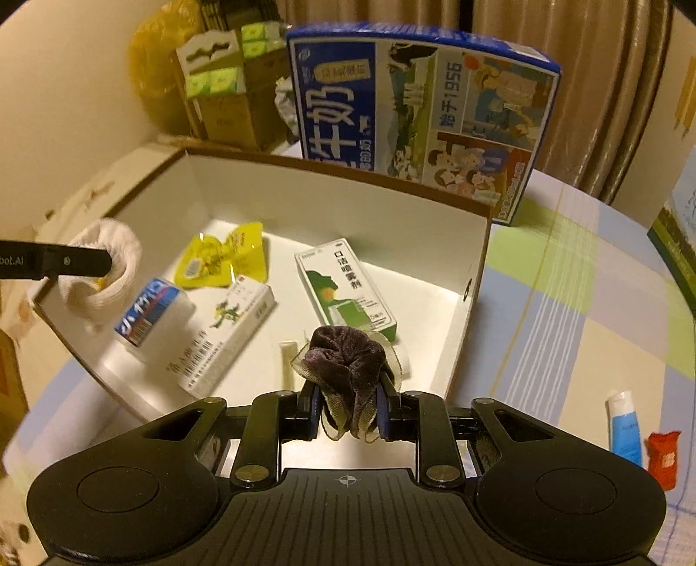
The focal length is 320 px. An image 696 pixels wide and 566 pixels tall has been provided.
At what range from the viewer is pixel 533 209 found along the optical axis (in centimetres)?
41.5

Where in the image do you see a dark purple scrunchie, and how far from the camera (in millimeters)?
(346, 357), 115 millimeters

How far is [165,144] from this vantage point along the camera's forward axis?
1221 mm

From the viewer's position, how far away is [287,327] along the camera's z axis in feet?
1.03

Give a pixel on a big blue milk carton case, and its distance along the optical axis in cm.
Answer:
(418, 105), 29.2 cm

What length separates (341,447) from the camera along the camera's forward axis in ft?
0.81

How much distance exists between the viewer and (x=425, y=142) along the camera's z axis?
12.90 inches

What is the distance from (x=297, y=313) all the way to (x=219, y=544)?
0.29 meters

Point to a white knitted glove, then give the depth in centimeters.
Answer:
(129, 254), 18.7 centimeters

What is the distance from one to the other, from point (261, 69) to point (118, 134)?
33.09 inches

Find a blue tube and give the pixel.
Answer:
(624, 427)

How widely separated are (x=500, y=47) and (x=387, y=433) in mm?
346

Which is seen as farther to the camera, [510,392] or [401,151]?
[401,151]

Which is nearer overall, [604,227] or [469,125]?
[469,125]

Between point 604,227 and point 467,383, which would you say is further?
point 604,227

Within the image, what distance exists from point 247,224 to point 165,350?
0.560 ft

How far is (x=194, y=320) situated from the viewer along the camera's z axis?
0.32 m

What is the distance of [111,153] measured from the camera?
1.16 metres

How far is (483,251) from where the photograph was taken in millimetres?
218

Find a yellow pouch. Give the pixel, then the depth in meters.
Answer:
(223, 260), 0.346 meters

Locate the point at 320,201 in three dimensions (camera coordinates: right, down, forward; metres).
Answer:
(-0.027, -0.099, 0.311)

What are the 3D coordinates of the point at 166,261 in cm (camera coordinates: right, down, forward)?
(-22.8, -5.1, 36.4)

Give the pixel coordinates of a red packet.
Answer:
(661,453)
